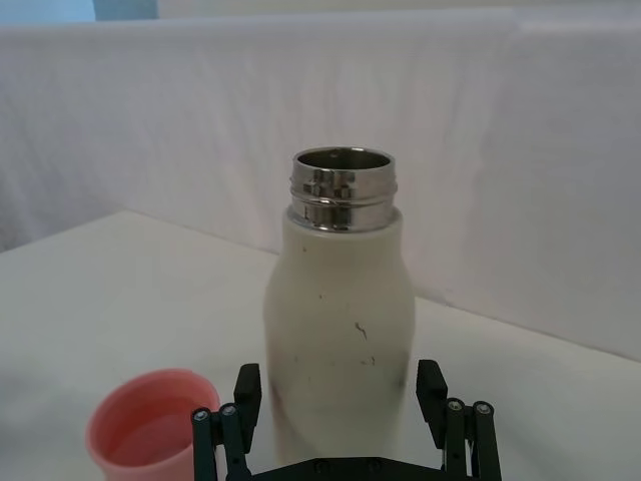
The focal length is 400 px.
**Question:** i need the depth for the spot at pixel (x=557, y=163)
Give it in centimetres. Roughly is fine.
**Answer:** 34 centimetres

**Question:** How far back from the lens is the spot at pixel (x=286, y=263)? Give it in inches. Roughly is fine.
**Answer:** 6 inches

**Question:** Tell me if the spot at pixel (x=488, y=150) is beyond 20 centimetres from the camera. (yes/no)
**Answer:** yes

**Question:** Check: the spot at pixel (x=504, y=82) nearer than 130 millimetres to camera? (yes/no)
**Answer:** no

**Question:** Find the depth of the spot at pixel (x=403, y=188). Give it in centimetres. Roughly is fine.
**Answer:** 42 centimetres

